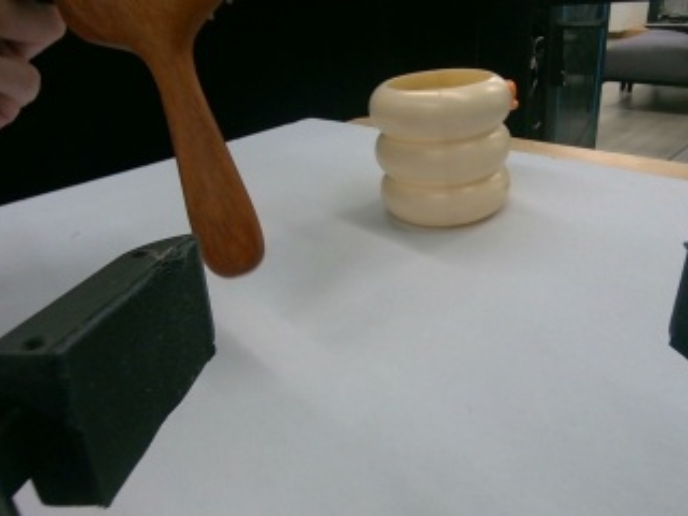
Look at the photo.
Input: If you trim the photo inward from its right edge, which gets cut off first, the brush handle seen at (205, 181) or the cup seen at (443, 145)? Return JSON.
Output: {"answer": "the cup"}
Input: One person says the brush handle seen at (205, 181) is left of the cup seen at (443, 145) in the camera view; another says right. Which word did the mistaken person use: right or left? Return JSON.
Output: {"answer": "right"}
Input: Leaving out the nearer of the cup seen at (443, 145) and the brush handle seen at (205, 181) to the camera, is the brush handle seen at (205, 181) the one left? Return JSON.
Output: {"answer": "no"}
